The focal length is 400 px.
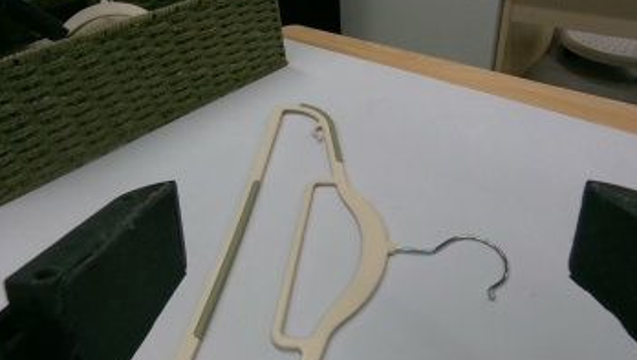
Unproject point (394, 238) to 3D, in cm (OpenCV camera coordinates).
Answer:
(5.7, 4.3, 29.5)

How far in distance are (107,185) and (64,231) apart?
0.194 ft

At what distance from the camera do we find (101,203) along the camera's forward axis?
1.211 ft

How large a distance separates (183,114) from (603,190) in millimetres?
461

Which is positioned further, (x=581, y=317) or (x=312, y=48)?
(x=312, y=48)

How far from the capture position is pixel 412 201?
0.322m

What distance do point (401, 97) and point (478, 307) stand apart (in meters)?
0.273

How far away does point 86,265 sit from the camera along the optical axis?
0.203 feet

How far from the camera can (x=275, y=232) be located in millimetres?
315

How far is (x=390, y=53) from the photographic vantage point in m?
0.591

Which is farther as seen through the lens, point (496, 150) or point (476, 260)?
point (496, 150)

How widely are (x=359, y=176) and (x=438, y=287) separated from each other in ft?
0.420

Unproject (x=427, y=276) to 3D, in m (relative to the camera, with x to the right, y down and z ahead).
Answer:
(0.073, 0.065, 0.266)

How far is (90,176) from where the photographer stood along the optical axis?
1.326 feet

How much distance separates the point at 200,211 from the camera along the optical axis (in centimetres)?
34.5

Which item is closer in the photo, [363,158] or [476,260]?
[476,260]

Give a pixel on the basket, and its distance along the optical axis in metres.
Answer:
[134, 39], 0.407 metres

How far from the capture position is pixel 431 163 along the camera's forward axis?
356mm
